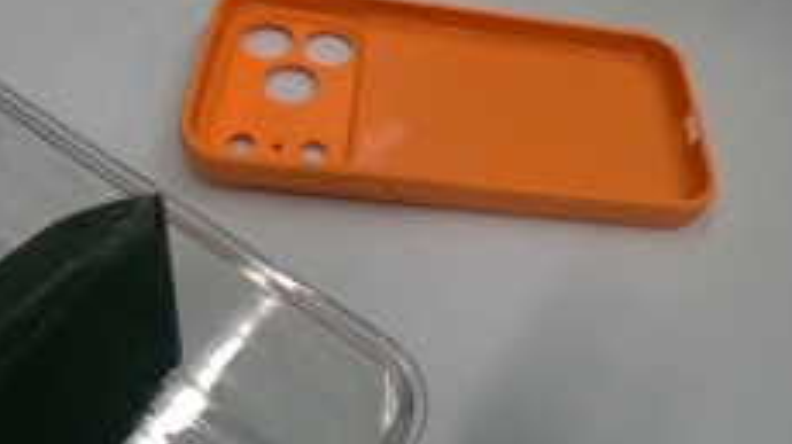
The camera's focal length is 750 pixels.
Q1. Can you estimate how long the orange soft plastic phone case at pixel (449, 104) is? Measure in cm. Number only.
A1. 15.7

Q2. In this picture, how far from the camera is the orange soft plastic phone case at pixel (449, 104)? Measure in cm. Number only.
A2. 23.5

